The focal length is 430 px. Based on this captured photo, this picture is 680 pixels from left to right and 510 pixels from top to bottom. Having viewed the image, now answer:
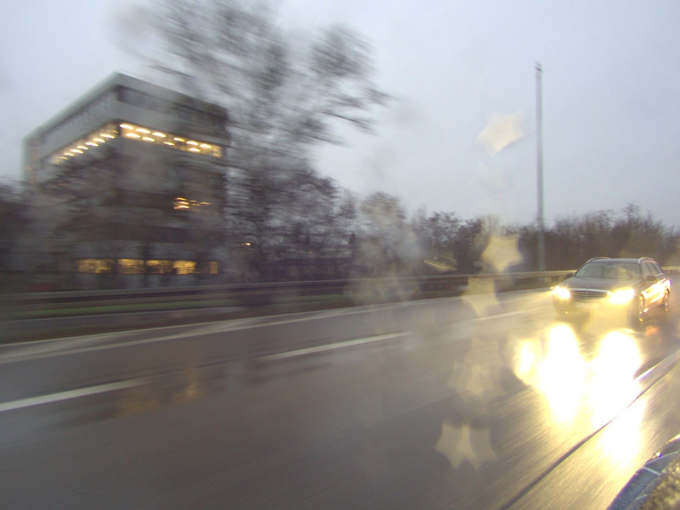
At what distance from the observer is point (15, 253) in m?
22.6

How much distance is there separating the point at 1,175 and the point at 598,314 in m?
30.2

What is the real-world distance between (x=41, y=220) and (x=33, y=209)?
6.46 feet

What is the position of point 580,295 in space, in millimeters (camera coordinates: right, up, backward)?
(5914, -948, -11227)

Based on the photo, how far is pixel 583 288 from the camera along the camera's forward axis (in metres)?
11.2

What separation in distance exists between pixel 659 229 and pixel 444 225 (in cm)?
2262

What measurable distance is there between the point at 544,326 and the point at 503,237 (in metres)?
58.9

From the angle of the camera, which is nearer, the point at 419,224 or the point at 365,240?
the point at 365,240

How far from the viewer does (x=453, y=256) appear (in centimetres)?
5742

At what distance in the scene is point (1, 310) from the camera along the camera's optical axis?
725 centimetres

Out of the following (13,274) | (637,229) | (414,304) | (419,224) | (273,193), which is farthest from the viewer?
(419,224)

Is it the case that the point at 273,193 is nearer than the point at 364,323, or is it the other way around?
the point at 364,323

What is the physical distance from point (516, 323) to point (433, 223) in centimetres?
4666

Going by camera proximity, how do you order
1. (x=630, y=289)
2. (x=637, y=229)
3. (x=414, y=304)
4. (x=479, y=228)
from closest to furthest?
(x=630, y=289) < (x=414, y=304) < (x=637, y=229) < (x=479, y=228)

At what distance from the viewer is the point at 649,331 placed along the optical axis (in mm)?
9113

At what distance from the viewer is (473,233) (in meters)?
66.1

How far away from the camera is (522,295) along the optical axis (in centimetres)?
1716

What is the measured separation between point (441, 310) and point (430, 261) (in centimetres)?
4397

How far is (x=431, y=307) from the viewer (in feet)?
41.8

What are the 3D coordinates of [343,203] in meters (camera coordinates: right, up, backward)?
(0.31, 4.74, -41.40)

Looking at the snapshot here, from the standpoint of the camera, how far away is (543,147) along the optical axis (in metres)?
29.4

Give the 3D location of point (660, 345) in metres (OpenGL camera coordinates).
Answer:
(5.44, -1.48, -7.85)

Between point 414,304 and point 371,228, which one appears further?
point 371,228
